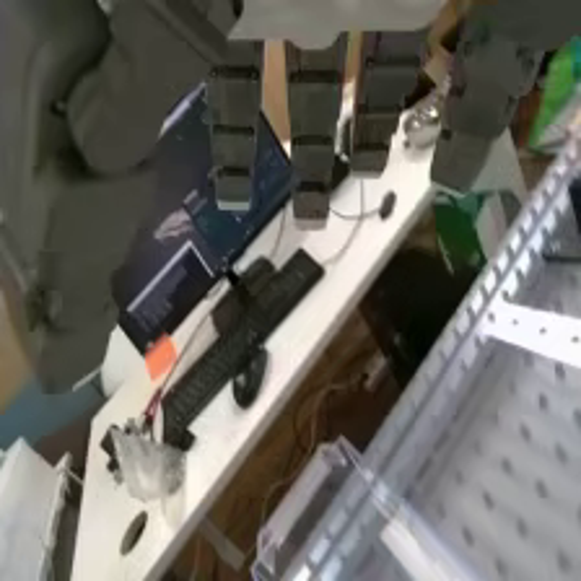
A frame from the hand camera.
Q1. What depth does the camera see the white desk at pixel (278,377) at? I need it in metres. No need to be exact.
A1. 0.66 metres

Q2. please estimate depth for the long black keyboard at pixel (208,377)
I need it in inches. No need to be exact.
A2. 31 inches

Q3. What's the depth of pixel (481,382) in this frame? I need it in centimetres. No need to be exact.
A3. 32 centimetres

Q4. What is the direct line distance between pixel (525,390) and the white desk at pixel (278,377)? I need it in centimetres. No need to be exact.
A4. 43 centimetres

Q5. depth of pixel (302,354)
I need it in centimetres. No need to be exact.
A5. 65 centimetres

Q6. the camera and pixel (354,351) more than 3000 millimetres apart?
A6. nope

